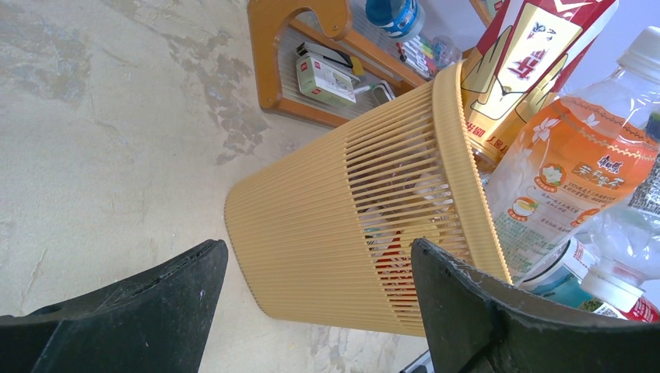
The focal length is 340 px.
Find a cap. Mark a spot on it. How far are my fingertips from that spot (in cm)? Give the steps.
Where the fingertips would meet: pixel (318, 244), depth ≈ 14.8 cm
Cap: pixel (603, 285), depth ≈ 23.0 cm
Forward = object depth - fingertip depth = 23.0 - 14.8 = 8.2 cm
Right of the fingertips ≈ 19.4 cm
Down from the fingertips ≈ 4.3 cm
Total distance = sqrt(forward^2 + right^2 + down^2) = sqrt(8.2^2 + 19.4^2 + 4.3^2) = 21.5 cm
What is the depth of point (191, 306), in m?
0.110
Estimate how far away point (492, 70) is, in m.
0.221
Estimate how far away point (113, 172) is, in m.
0.322
